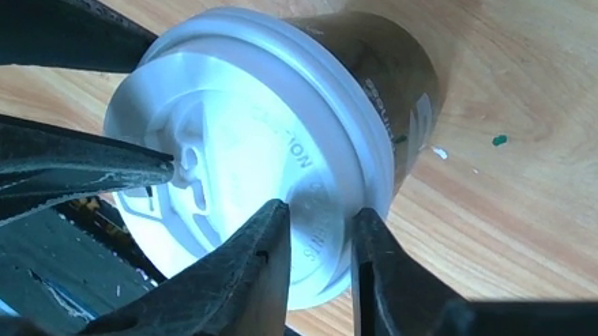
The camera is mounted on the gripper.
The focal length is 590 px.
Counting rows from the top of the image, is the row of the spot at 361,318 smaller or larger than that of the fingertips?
Larger.
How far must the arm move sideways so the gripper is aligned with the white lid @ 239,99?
Left 20 mm.
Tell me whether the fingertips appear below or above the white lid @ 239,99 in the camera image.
Below.
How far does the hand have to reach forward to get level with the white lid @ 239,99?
18 mm.
